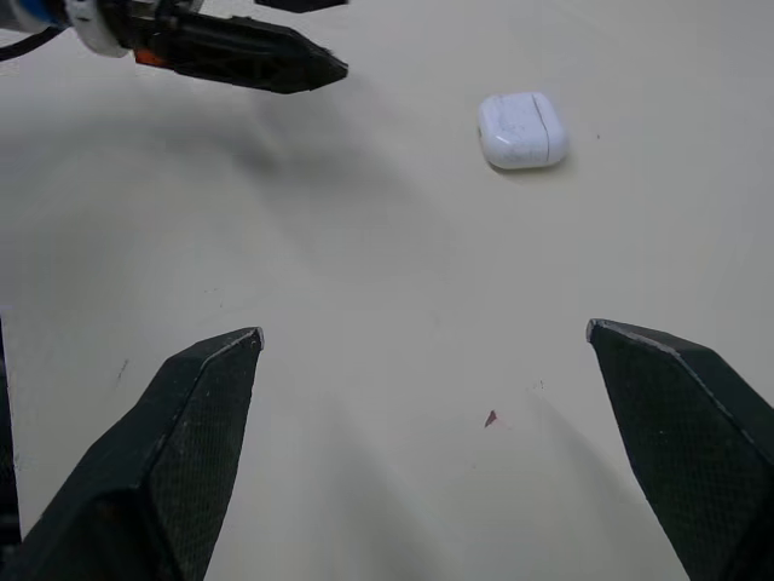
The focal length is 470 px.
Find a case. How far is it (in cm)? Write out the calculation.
Location: (523, 130)
Edge pixels: (480, 135), (563, 127)
Span in pixels = sqrt((563 - 480)^2 + (135 - 127)^2) = 83 px
Physical span ≈ 4.6 cm
Depth = focal length * physical span / span in pixels = 470 * 4.6 / 83 = 26.0 cm
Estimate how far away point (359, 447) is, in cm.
17.1
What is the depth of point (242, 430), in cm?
8.8
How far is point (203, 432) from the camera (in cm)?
7.1
